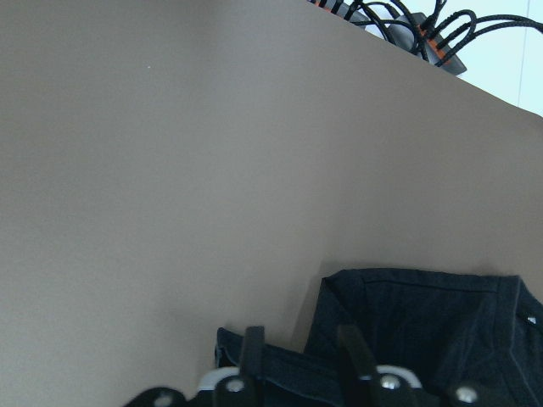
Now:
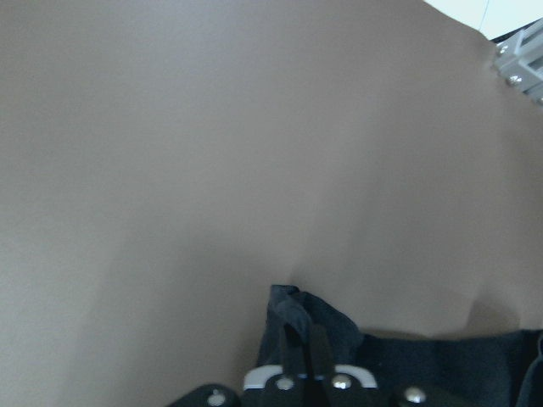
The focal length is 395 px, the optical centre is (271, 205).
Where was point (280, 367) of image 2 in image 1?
on the gripper
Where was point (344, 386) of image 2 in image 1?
on the gripper
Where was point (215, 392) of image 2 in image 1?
on the gripper
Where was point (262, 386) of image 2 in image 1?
on the gripper
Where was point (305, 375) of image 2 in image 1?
on the gripper
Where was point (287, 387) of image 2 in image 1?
on the gripper
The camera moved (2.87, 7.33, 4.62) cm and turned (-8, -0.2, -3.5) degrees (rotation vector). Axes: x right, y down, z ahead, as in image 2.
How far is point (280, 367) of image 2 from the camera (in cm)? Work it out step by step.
Same point in image 1: it moves with the camera, so can't triangulate
Depth by eye ~ 12.0 cm
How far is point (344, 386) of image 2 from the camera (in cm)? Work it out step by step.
Same point in image 1: it moves with the camera, so can't triangulate
Depth by eye ~ 10.8 cm
